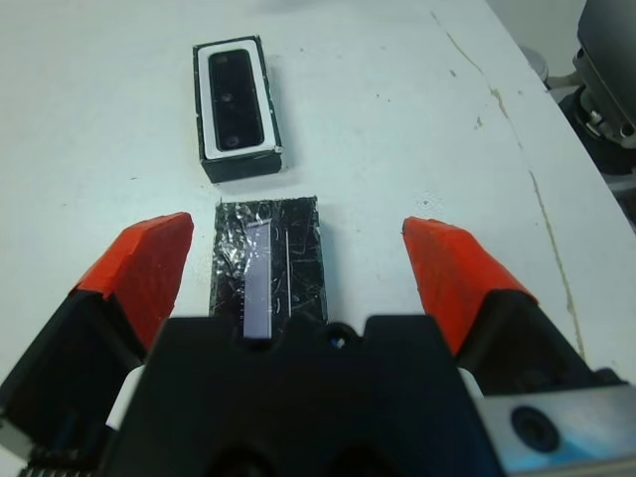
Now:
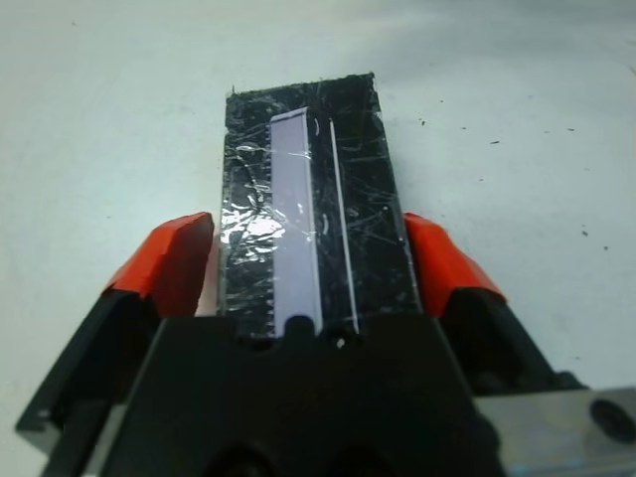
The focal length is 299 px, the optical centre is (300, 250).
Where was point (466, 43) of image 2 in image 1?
out of view
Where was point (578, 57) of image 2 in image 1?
out of view
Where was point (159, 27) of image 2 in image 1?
out of view
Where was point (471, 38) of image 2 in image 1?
out of view
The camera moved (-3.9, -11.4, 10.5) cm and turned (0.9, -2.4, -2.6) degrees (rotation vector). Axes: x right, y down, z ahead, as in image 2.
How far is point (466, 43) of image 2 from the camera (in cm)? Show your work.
Match in image 1: out of view, so can't triangulate
Depth by eye ~ 17.3 cm
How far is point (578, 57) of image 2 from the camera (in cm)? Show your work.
Match in image 1: out of view, so can't triangulate
Depth by eye ~ 16.4 cm
